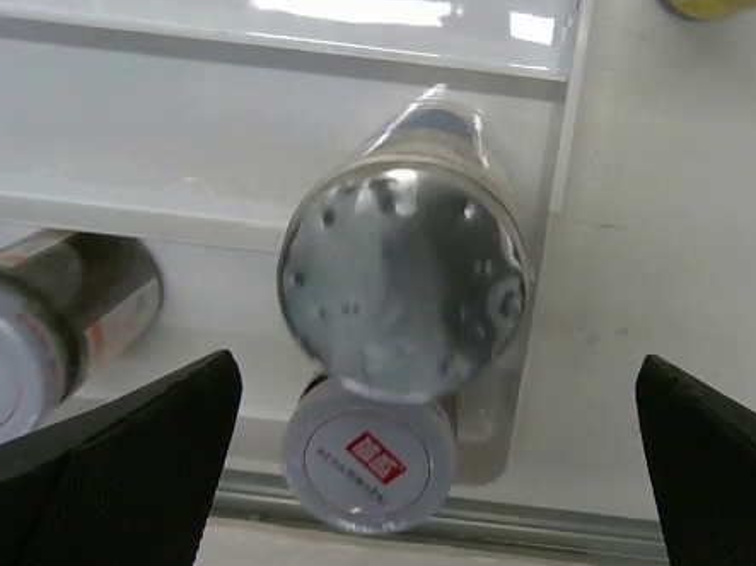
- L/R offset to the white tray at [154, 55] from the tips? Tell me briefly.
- Close to 12.4 cm to the left.
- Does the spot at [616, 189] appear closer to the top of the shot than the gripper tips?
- Yes.
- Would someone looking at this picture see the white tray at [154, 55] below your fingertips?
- No.
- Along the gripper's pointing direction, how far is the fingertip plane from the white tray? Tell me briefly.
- Around 17.0 cm forward.
